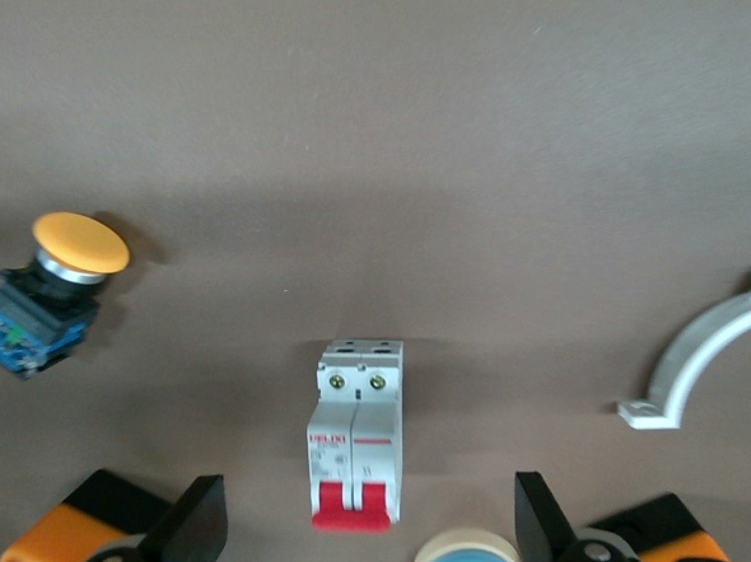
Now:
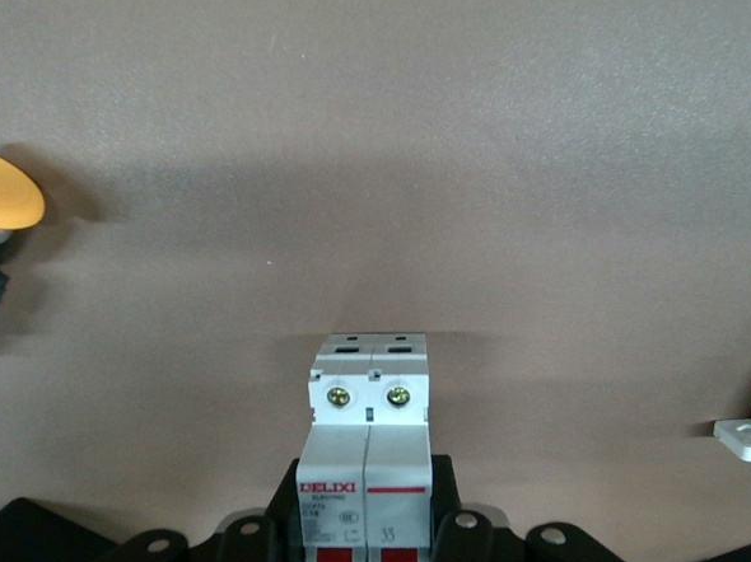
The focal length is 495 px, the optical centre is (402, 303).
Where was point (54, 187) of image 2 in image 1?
[134, 241]
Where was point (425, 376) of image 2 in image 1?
[397, 369]
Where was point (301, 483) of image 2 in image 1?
[310, 436]
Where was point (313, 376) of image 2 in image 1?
[320, 367]
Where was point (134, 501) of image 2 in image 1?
[186, 471]
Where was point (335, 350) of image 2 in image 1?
[336, 350]
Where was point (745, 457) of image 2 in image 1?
[633, 425]
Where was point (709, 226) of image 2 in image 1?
[602, 258]
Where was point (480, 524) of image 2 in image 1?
on the gripper
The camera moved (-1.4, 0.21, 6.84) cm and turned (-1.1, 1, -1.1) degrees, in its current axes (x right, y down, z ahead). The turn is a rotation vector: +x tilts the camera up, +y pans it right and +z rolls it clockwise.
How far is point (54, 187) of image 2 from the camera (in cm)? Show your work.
In image 1: (134, 241)
Lens distortion: small
Corrected for the turn = (134, 241) rotated by (1.1, -1, 1.1) degrees = (123, 225)
Shift in x = 123 - 54 = 69 px
Pixels from centre = 123 - 402 = -279 px
Depth = (focal length * move right - pixels from centre * move ahead) / shift = (495 * (-1.4) - (-279) * 6.84) / 69 = (-693 - (-1908.36)) / 69 = 1215.36 / 69 = 17.6 cm
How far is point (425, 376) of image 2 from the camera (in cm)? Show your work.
In image 1: (397, 369)
Lens distortion: small
Corrected for the turn = (397, 369) rotated by (1.1, -1, 1.1) degrees = (387, 359)
Shift in x = 387 - 425 = -38 px
Pixels from centre = 387 - 402 = -15 px
Depth = (focal length * move right - pixels from centre * move ahead) / shift = (495 * (-1.4) - (-15) * 6.84) / (-38) = (-693 - (-102.6)) / (-38) = -590.4 / (-38) = 15.5 cm
